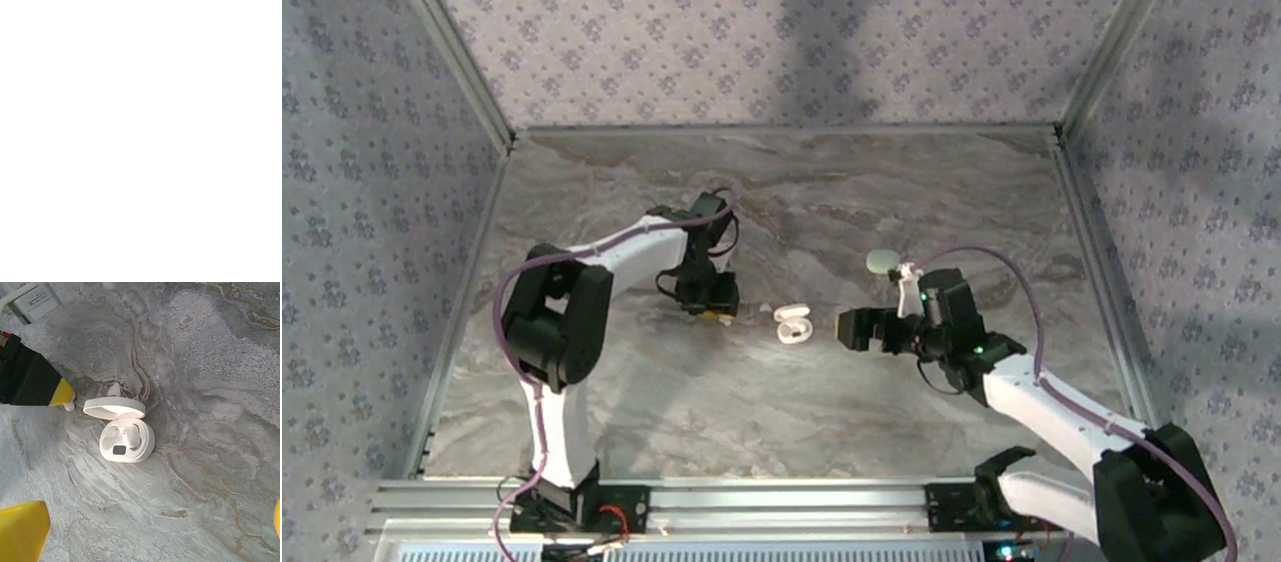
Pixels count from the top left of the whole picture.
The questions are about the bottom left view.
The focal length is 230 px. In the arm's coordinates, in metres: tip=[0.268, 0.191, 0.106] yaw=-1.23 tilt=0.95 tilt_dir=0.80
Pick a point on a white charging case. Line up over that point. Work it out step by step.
White charging case: pixel (126, 442)
Where the gripper would land: (228, 510)
Gap right in the image ≈ -0.075 m
Gap up in the image ≈ 0.057 m
Image right, in the arm's axes = (cos(yaw), sin(yaw)) = (cos(-1.23), sin(-1.23)) = (0.334, -0.942)
Image up, in the arm's axes = (-sin(yaw), cos(yaw)) = (0.942, 0.334)
Move = gap right × image right + gap up × image up = -0.075 × (0.334, -0.942) + 0.057 × (0.942, 0.334) = (0.029, 0.090) m
New position = tip + move = (0.268, 0.191) + (0.029, 0.090) = (0.297, 0.281) m
Distance to move = √(0.029² + 0.090²) = 0.095 m
Lined up before moving (within 0.02 m)? 0.095 ≥ 0.02, so no
